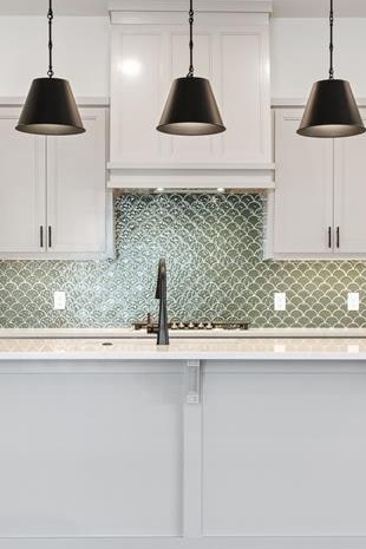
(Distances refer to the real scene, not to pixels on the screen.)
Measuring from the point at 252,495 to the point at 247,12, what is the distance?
3193mm

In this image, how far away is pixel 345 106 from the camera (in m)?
3.19

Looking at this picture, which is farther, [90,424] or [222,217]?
[222,217]

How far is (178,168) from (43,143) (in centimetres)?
92

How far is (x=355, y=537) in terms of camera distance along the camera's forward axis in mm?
3289

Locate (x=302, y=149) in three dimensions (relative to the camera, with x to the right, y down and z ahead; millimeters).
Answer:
(788, -820, 5138)

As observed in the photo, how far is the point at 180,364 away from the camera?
3.30m

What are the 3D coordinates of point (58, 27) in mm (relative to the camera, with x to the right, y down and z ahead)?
(-858, -1697, 5440)

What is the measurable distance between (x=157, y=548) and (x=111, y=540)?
0.66 ft

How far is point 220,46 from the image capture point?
16.6 feet

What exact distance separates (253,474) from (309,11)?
3347 mm

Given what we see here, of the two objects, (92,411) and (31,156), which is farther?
(31,156)

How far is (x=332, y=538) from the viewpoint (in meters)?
3.29

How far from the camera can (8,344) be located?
3.57 metres

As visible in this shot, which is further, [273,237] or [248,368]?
[273,237]

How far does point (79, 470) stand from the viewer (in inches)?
130

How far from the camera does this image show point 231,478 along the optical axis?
329 centimetres

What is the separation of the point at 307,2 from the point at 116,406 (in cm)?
317

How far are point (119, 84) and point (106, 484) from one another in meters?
2.74

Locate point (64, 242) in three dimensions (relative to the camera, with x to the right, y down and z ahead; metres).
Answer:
(-0.78, -0.21, 5.11)

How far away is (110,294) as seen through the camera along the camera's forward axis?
543 centimetres
